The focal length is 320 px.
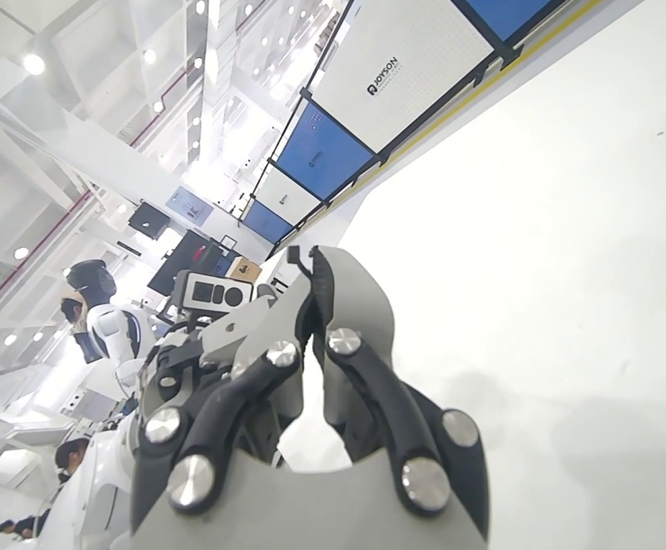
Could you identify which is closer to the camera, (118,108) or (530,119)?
(530,119)

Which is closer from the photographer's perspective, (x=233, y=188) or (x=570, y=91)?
(x=570, y=91)

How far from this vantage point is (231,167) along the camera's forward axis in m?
6.152

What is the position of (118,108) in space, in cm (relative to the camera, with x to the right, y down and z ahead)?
(-367.4, -289.7, 500.6)

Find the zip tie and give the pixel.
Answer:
(293, 254)

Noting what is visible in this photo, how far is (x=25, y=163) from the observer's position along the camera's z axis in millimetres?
4472

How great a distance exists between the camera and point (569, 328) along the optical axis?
201 millimetres

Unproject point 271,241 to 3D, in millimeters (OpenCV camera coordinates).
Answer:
(-1015, -603, 5217)

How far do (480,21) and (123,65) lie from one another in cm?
543.2

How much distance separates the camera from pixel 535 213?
28.2 centimetres

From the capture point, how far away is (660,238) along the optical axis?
0.621 feet

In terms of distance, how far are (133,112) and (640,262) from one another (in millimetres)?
6738

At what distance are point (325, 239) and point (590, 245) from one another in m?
3.229

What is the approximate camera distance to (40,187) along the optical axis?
15.584 ft

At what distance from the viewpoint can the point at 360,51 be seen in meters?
2.371

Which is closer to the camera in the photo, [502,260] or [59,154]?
[502,260]

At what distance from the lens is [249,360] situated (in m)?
0.089

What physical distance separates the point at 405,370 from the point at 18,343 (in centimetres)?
796.0
